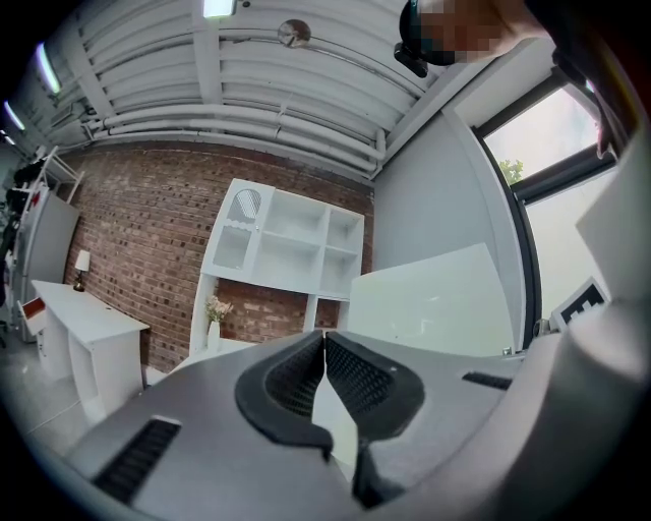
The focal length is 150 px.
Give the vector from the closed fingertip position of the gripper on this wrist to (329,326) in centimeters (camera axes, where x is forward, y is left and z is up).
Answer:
(111.9, -2.4, -51.4)

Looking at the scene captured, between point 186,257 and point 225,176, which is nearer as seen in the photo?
point 186,257

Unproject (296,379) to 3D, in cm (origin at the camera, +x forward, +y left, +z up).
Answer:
(7.3, 1.6, -6.8)

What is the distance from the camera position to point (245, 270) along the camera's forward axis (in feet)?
2.69

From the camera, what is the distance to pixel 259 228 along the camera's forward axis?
89.1 cm

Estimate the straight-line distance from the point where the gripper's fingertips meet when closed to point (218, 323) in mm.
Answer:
1082

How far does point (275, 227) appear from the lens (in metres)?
1.19

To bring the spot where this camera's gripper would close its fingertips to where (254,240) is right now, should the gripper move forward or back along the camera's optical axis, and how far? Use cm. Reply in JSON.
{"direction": "forward", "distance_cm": 75.7}

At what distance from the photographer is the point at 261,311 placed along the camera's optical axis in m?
1.09

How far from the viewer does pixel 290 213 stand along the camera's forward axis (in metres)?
1.25

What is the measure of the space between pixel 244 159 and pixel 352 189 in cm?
120.8

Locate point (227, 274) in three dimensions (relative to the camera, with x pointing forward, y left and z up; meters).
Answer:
(0.783, 0.555, -0.087)

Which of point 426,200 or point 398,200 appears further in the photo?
point 398,200

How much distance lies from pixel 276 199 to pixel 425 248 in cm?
115.0

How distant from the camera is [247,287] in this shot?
1093mm

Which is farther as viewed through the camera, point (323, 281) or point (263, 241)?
point (323, 281)

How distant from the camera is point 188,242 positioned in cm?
99.7

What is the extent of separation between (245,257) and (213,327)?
1.715 feet

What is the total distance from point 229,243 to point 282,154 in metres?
1.20

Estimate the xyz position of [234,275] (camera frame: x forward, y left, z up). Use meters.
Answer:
(0.794, 0.514, -0.093)

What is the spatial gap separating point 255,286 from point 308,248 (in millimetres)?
504

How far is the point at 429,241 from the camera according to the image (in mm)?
951

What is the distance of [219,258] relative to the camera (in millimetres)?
790

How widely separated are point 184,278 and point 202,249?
0.27 meters

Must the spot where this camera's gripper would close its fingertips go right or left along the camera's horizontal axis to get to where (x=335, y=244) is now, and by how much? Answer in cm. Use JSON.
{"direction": "right", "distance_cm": 8.0}

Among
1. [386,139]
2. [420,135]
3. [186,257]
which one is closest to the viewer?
[186,257]

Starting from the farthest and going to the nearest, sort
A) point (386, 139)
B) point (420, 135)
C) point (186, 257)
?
point (386, 139) → point (420, 135) → point (186, 257)
